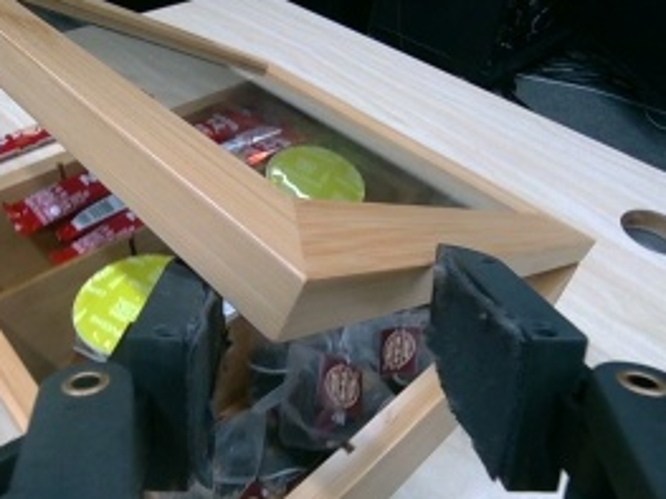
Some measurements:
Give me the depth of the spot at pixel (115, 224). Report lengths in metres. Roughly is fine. About 0.26 metres from the camera.
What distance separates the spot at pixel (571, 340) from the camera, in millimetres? Close to 71 millimetres.
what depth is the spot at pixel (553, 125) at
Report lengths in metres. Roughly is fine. Depth: 0.52 metres.
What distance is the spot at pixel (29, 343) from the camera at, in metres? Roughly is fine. The depth is 0.24 metres.
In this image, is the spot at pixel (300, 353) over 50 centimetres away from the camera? No
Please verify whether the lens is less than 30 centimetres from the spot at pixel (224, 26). No
